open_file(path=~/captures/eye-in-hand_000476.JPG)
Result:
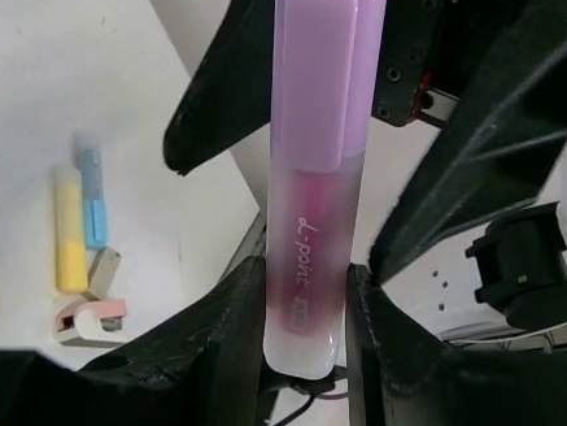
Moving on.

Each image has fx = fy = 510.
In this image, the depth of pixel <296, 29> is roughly 106 millimetres.
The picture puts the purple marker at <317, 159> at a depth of 120 millimetres.
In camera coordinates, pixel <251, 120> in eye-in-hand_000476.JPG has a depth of 162 millimetres.
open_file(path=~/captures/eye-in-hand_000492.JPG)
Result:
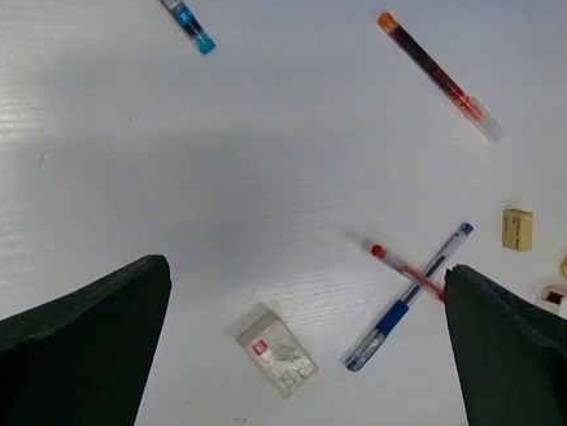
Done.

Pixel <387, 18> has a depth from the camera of 341 millimetres.
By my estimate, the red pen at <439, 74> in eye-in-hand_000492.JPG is 363 millimetres from the camera.
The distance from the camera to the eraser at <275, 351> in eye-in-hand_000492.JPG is 341 millimetres.
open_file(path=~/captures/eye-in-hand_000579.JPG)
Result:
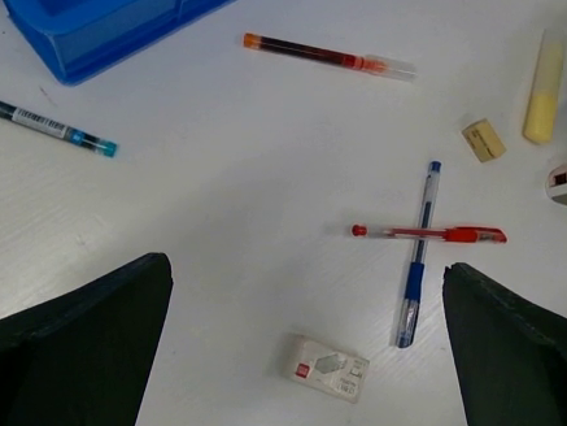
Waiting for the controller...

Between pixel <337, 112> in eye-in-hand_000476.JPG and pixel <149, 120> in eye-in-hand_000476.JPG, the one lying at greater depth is pixel <149, 120> in eye-in-hand_000476.JPG.
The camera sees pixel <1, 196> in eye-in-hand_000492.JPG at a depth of 278 millimetres.
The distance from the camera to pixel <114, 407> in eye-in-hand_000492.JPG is 117 millimetres.
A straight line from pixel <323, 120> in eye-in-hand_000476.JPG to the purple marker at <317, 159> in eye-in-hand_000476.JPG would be 10 millimetres long.
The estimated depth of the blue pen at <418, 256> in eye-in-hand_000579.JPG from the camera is 388 millimetres.
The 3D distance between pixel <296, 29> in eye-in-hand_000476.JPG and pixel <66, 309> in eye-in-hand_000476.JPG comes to 401 millimetres.
